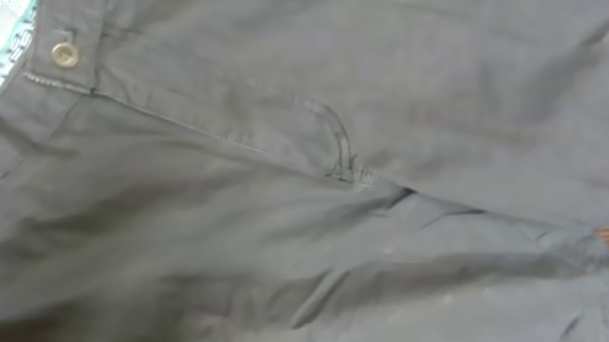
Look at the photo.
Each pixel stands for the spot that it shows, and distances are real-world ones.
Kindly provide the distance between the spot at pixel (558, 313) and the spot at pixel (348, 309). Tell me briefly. Close to 6.9 inches.
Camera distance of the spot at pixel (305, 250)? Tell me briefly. It's roughly 12.4 inches from the lens.
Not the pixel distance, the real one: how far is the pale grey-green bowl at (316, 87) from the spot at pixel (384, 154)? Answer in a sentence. I'd need a view that shows the pale grey-green bowl, and this one doesn't.
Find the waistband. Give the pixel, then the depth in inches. (13, 84), 10.7 inches
